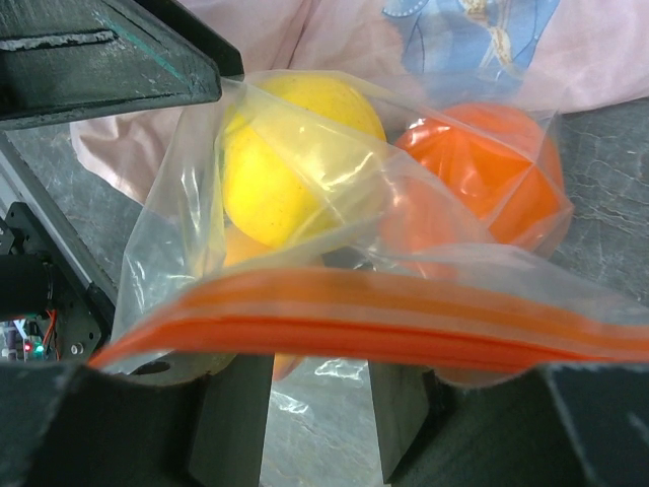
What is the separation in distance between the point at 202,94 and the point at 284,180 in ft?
0.131

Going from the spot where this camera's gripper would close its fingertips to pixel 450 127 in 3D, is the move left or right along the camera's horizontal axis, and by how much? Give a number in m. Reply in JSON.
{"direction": "right", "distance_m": 0.057}

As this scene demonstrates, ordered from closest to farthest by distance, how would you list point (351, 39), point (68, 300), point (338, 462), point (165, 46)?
point (165, 46), point (351, 39), point (338, 462), point (68, 300)

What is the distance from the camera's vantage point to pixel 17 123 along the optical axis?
0.132 meters

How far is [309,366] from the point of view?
10.28 inches

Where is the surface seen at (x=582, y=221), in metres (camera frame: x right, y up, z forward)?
(0.126, 0.011, 0.191)

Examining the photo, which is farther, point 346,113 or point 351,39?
point 351,39

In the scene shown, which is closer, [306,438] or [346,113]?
[346,113]

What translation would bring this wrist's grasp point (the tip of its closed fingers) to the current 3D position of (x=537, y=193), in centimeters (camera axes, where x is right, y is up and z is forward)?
(9.1, 3.8, 1.5)

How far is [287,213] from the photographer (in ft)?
0.484

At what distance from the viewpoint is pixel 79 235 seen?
385mm

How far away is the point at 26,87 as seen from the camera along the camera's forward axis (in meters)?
0.131

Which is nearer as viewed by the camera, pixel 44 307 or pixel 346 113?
pixel 346 113

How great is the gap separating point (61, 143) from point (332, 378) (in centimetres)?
35.9

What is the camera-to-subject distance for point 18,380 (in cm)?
3.4

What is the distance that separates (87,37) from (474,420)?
149mm

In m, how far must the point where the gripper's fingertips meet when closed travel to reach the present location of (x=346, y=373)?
0.119

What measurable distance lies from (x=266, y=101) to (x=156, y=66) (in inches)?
1.50

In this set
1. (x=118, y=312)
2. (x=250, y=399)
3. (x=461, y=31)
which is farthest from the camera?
(x=118, y=312)

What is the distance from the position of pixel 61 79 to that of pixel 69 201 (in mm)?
306

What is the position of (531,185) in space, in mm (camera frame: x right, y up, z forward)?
(86, 25, 162)

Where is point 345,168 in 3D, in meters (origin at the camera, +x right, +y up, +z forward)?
(0.008, 0.027, 0.144)

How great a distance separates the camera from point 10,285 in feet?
1.123

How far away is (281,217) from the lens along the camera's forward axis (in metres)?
0.148

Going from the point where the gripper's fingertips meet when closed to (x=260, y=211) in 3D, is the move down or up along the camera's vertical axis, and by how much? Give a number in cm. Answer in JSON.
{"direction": "up", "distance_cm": 2.9}

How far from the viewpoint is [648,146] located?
0.180 metres

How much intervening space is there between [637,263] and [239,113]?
0.620 feet
